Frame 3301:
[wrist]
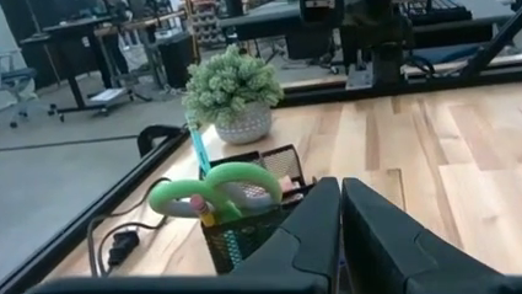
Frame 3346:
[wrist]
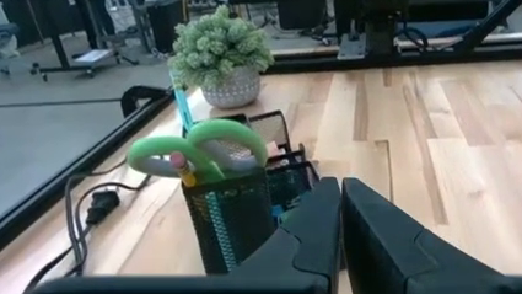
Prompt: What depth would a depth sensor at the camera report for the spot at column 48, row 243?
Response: about 1.2 ft

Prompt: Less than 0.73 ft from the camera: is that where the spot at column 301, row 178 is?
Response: no

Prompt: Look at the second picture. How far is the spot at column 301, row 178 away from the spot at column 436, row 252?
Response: about 1.0 ft

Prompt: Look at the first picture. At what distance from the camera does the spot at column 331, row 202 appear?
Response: about 0.3 ft

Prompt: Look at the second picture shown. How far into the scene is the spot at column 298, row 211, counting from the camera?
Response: about 0.3 ft

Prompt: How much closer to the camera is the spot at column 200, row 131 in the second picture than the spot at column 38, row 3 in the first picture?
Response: 12.6 ft

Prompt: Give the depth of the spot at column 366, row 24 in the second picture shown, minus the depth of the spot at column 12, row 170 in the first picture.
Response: -7.3 ft

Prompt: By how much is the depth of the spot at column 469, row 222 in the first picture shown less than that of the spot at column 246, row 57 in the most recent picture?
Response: 0.8 ft

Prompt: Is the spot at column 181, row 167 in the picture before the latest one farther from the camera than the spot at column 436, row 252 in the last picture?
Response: yes

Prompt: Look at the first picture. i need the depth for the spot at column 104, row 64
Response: about 12.8 ft

